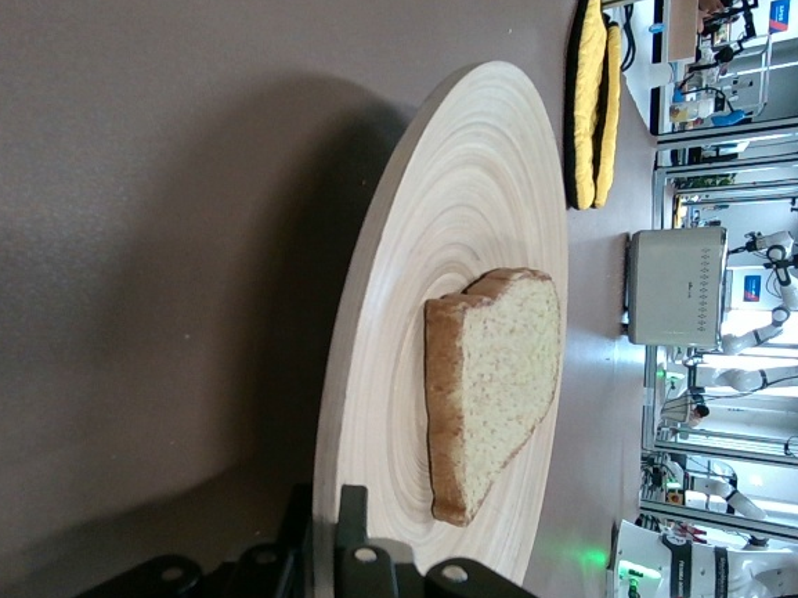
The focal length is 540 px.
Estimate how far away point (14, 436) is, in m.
0.12
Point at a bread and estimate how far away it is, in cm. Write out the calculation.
Pixel: (493, 348)
Opposite edges: (493, 272), (493, 482)
Size in pixels = 482 - 272 = 210 px
Real size ≈ 11.1 cm
Distance from the camera = focal length × real size / size in pixels = 540 × 11.1 / 210 = 28.5 cm
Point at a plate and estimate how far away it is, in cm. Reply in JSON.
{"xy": [469, 202], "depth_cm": 25.2}
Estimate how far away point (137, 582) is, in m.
0.11
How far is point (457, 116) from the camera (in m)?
0.21
